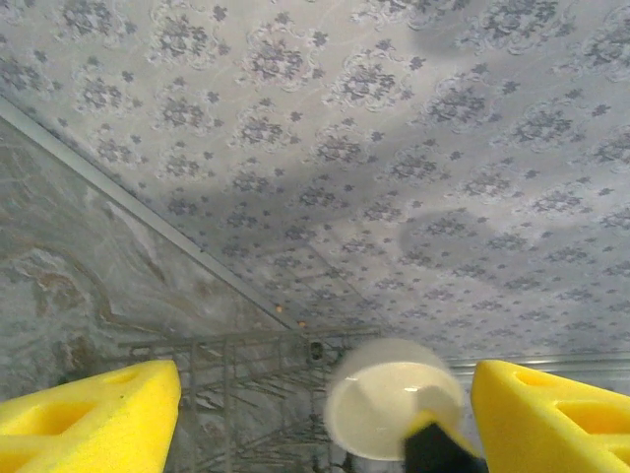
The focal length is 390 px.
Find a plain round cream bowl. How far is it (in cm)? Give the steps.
Position in the image: (388, 379)
Endpoints: (329, 431), (446, 366)
Apparent size = √((446 - 329)² + (431 - 366)²) = 134 px
Actual size ≈ 11.0 cm
Distance from the camera = focal length × actual size / apparent size = 390 × 11.0 / 134 = 32.0 cm
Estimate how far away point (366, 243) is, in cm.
56.2
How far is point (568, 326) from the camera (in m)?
0.677
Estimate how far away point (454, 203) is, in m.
0.469
